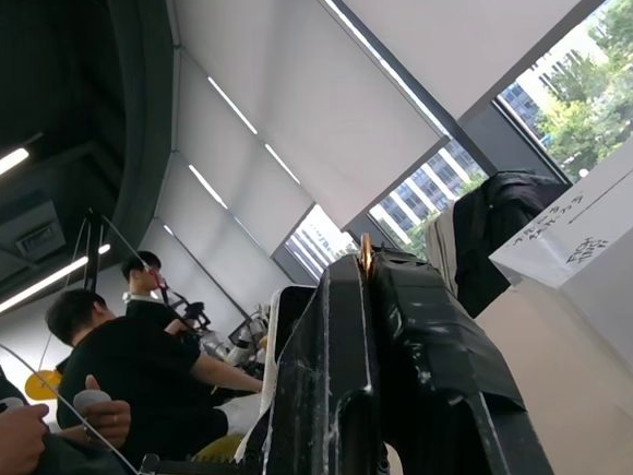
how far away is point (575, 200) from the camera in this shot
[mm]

253mm

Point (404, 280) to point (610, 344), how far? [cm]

15.6cm

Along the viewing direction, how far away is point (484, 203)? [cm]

100.9cm

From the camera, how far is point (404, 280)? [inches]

2.9in

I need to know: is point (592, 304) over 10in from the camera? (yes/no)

no

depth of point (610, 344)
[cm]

17.9cm

